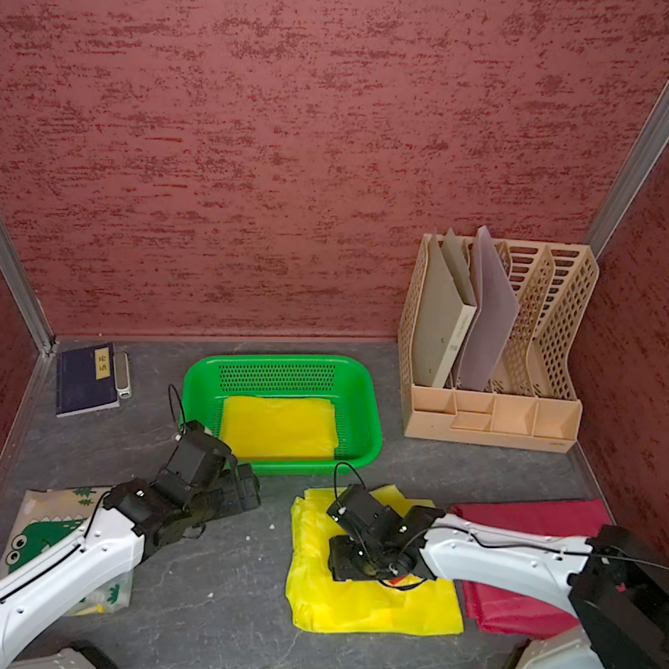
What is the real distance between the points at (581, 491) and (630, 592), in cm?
57.9
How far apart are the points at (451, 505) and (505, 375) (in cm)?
37.9
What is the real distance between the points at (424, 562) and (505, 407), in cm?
52.4
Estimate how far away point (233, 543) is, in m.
0.914
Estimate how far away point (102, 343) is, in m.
1.217
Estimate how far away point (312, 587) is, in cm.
85.5
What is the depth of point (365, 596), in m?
0.847
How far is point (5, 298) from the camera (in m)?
1.102
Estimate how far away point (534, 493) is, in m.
0.990
